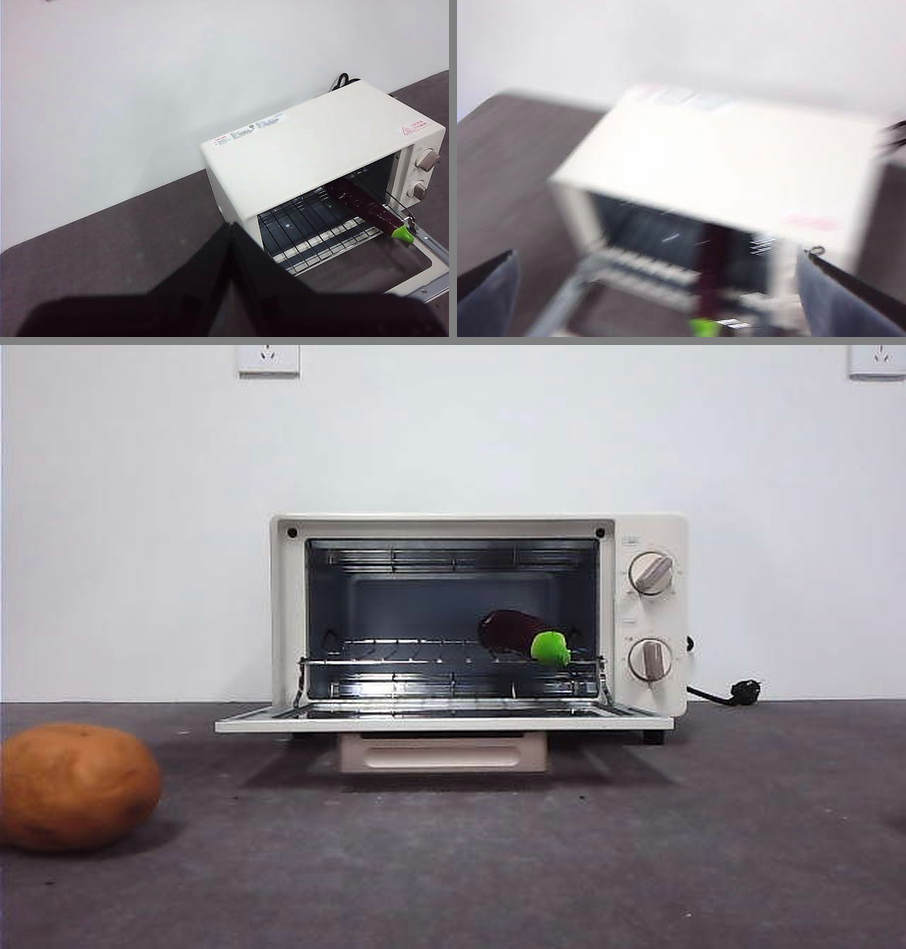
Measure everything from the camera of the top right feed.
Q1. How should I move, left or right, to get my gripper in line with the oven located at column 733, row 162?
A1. right

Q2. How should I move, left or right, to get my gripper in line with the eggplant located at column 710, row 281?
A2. right

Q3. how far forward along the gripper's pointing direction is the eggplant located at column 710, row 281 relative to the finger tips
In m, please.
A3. 0.347 m

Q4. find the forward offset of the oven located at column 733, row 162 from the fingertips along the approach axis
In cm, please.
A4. 40.1 cm

